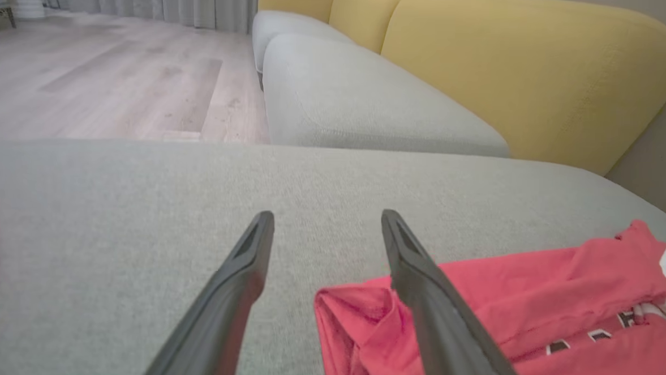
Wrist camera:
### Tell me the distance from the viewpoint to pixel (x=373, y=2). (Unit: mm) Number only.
1644

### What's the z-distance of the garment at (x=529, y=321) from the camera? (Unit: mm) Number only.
181

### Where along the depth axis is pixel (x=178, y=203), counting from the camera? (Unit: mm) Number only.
232

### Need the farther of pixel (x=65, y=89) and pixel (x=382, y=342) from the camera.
pixel (x=65, y=89)

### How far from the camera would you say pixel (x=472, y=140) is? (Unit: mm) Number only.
657

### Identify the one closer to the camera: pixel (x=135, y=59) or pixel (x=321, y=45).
pixel (x=321, y=45)

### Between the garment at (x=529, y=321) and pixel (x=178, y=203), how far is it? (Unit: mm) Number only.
280

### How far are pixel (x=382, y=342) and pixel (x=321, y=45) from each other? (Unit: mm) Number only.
1162

